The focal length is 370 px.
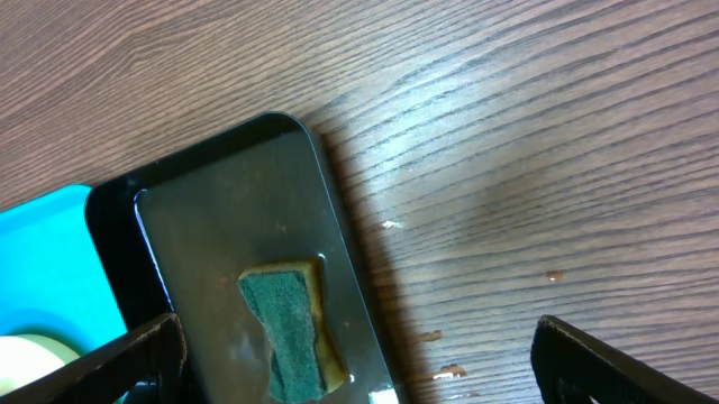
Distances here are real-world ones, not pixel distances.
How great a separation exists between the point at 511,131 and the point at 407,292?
12.2 cm

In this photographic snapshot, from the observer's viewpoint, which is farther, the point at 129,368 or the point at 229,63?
the point at 229,63

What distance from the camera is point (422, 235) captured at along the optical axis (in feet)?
0.780

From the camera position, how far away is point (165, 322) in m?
0.087

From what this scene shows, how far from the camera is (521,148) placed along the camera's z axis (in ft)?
0.703

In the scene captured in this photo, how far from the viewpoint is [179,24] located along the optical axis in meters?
0.260

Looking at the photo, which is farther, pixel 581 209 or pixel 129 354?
pixel 581 209

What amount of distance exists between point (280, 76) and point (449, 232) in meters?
0.153

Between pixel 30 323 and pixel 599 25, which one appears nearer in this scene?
pixel 599 25

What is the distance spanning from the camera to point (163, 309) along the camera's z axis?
29.4 cm

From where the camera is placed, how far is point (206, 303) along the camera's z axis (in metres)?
0.290

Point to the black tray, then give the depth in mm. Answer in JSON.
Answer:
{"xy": [180, 225], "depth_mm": 285}

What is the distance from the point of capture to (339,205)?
9.48 inches

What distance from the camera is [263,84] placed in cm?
25.1

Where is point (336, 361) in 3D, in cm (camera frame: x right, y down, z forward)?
(-1.4, 11.5, 26.0)

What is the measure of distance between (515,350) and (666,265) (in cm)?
9.9

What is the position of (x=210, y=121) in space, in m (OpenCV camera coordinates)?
(-0.107, -0.058, 0.266)

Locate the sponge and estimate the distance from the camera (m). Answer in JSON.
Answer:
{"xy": [285, 330], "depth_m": 0.246}

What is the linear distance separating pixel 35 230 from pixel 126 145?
13.6 cm
